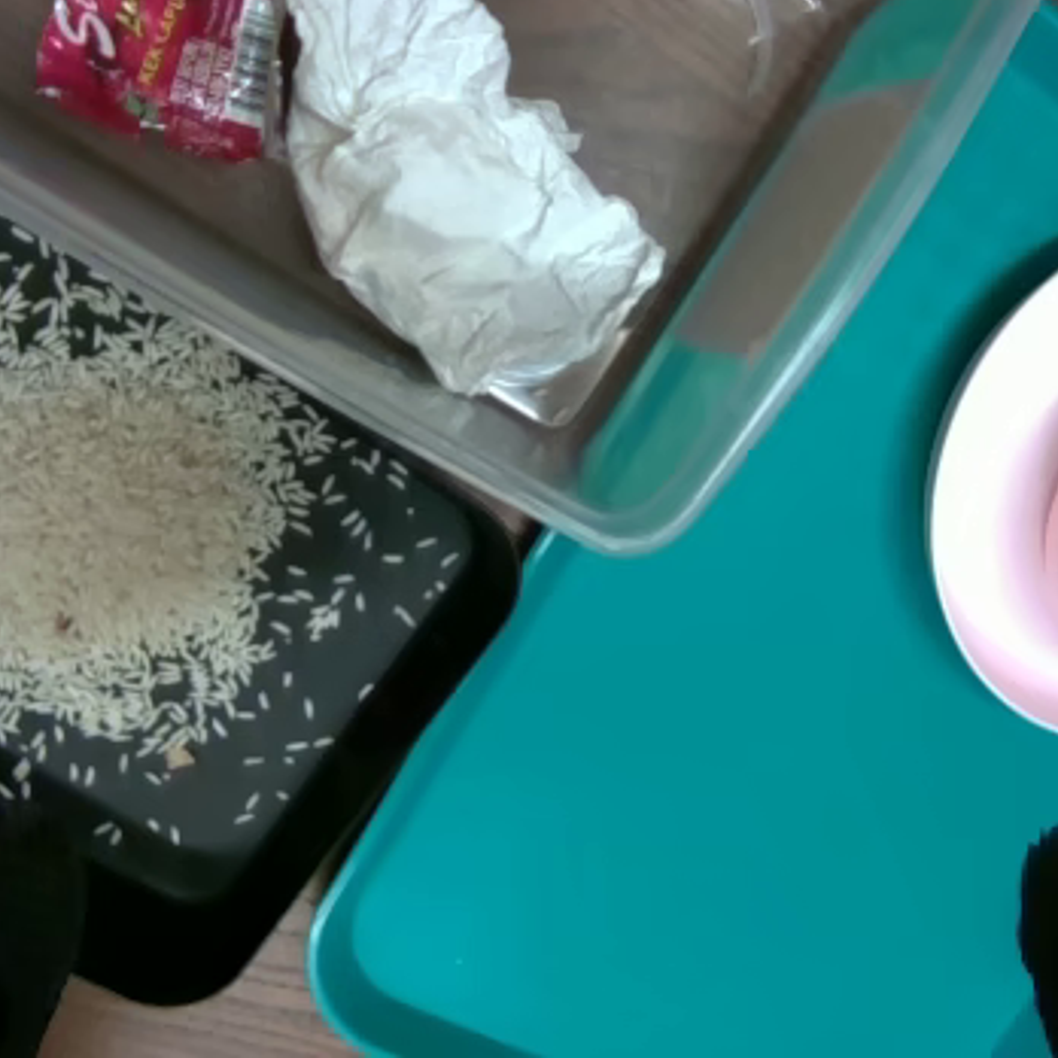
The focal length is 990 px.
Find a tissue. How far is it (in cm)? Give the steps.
Pixel: (503, 262)
Opposite edges: (321, 248), (523, 101)
Apparent span = √((523 - 321)² + (248 - 101)²) = 250 px
Real span ≈ 6.5 cm
Distance = focal length × real span / apparent span = 990 × 6.5 / 250 = 25.7 cm
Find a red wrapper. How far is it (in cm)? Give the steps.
Pixel: (159, 44)
Opposite edges: (38, 62), (275, 62)
Apparent span = 275 - 38 = 237 px
Real span ≈ 5.9 cm
Distance = focal length × real span / apparent span = 990 × 5.9 / 237 = 24.6 cm
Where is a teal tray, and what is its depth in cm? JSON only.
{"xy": [725, 798], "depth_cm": 36.2}
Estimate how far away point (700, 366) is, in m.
0.268
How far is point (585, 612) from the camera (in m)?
0.334
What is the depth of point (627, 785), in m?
0.353
